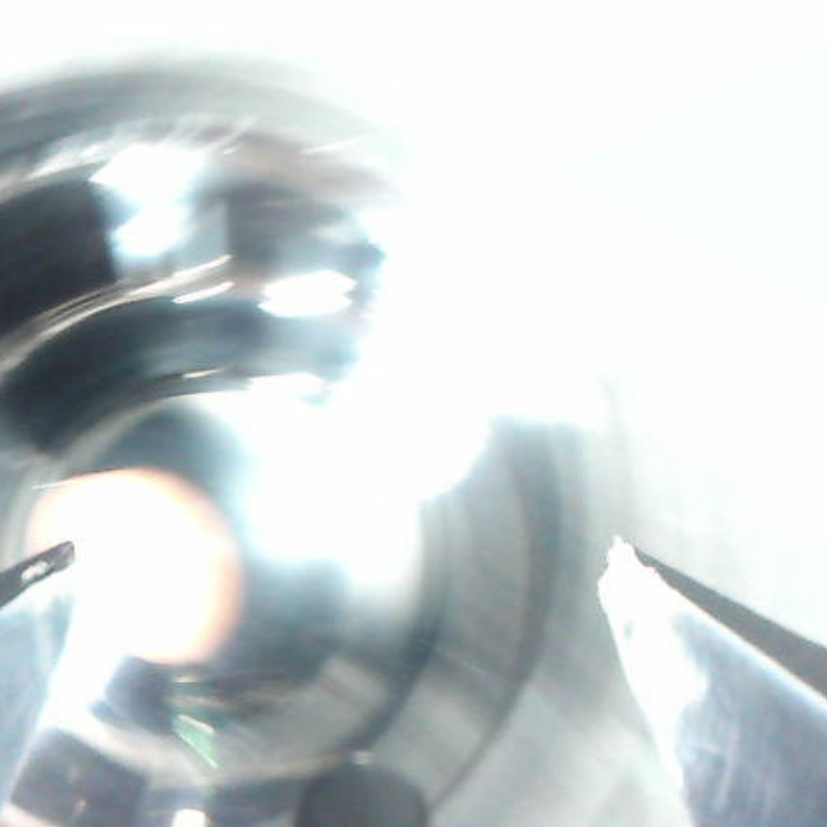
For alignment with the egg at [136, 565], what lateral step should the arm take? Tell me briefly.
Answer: I'd say 7.5 centimetres to the left.
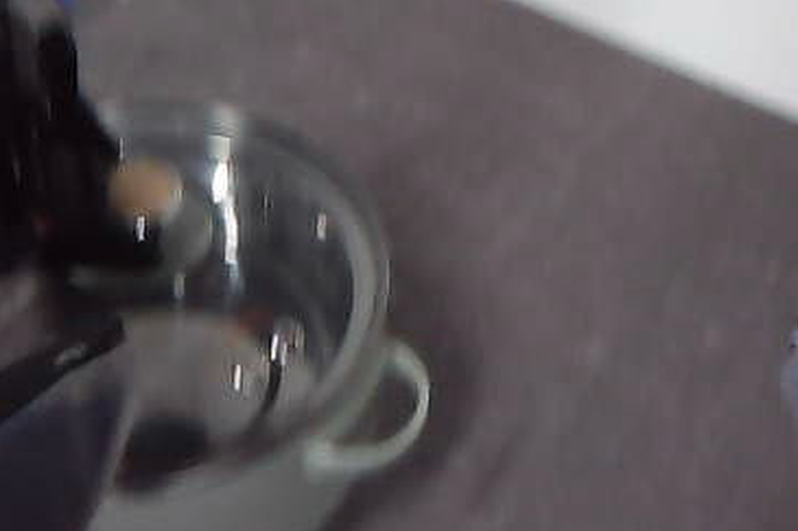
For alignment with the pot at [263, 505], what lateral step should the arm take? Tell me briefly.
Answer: I'd say 8.9 centimetres to the left.
